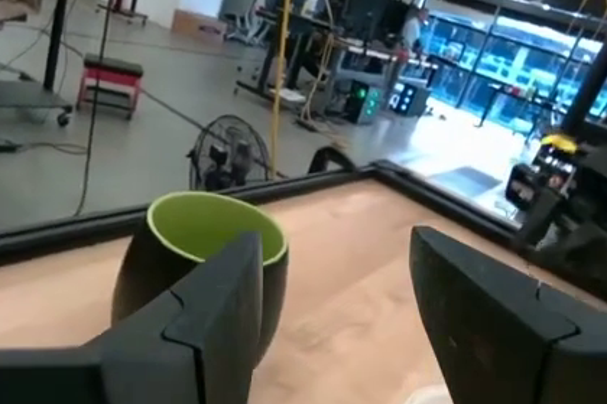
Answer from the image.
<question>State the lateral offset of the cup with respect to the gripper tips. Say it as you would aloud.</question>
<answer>Left: seven centimetres</answer>
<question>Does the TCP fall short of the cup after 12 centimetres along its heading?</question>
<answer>Yes</answer>
